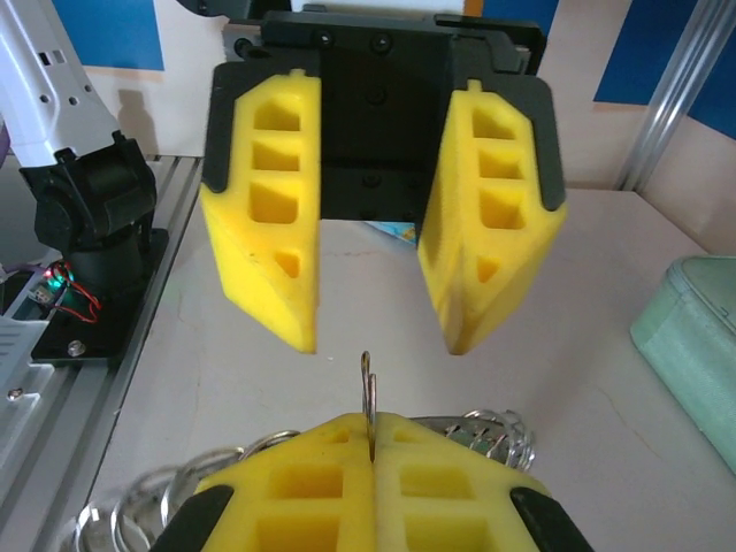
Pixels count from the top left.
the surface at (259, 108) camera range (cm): 10.9
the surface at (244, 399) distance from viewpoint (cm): 36.3
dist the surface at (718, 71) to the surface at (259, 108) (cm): 81.7
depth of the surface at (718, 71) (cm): 65.9
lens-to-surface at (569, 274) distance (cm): 55.1
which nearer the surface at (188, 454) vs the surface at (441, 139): surface at (441, 139)
